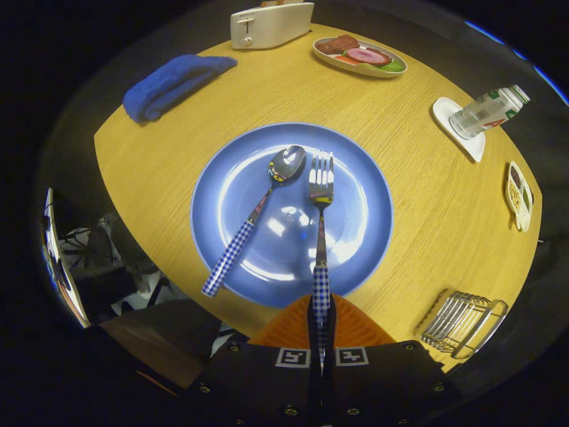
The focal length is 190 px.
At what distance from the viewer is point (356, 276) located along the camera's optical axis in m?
0.165

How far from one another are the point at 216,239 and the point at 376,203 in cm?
16.7

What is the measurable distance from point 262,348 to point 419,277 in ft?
0.686

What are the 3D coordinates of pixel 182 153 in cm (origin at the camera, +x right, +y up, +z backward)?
(-14.1, 8.8, -21.5)

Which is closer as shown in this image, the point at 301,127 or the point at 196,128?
the point at 301,127

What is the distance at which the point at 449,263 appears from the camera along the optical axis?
0.577 ft

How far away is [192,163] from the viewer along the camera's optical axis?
0.691ft

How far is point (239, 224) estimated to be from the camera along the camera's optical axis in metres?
0.189

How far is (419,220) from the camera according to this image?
18.8cm

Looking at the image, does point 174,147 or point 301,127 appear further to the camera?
point 174,147

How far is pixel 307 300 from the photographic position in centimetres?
12.6

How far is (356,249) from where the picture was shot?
6.98 inches

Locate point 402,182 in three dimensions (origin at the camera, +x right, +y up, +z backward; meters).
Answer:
(0.141, 0.044, -0.196)

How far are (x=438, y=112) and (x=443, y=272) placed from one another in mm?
310

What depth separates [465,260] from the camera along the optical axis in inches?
6.84

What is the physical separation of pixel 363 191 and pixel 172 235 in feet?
0.733

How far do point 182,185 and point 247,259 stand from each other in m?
0.127

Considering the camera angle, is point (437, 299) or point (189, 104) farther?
point (189, 104)

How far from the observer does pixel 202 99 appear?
23.6 centimetres

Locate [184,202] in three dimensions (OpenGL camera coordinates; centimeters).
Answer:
(-12.0, 1.5, -20.3)

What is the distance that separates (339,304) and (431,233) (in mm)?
168
